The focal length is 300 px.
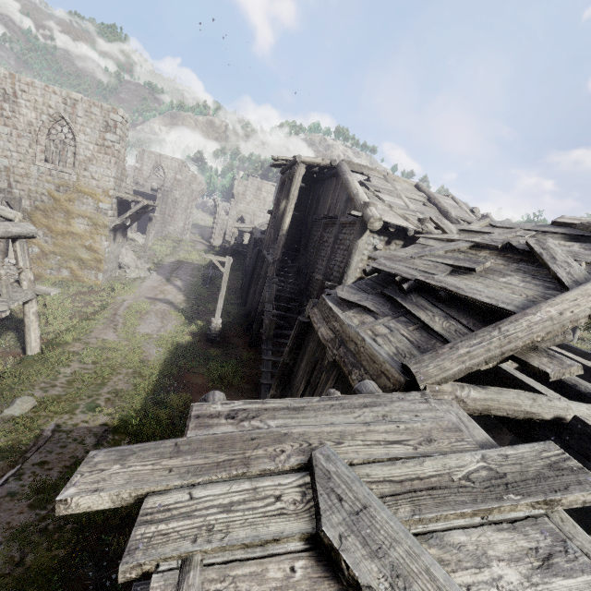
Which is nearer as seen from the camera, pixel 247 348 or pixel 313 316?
pixel 313 316

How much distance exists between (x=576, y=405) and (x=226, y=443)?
5.04m

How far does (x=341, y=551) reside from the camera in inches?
64.6

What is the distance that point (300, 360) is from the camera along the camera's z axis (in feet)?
26.9

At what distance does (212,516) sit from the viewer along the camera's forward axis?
1886mm

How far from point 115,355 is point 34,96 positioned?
1624 cm

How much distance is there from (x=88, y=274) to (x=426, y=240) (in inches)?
831

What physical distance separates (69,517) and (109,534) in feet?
3.00

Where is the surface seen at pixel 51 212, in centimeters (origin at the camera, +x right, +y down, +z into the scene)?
(-1524, -516, 1844)

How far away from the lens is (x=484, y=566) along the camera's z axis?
1.74 metres

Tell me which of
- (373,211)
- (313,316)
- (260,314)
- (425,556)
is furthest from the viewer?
(260,314)

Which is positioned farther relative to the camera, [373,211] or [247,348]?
[247,348]

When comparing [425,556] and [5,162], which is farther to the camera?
[5,162]

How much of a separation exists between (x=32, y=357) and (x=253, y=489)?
1341 cm

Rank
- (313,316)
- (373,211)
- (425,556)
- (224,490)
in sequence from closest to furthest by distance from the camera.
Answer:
(425,556)
(224,490)
(313,316)
(373,211)

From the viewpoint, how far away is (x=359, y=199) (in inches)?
476

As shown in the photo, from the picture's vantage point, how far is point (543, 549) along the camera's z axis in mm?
1856

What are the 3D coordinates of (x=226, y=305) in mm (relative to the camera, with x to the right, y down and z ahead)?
(-4915, 693, 21109)

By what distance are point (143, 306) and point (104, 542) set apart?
14.1 m

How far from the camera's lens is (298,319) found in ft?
27.6

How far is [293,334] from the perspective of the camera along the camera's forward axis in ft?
27.9

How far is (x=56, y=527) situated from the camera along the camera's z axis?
235 inches

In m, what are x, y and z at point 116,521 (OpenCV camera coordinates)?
(-3.87, 4.89, 6.40)
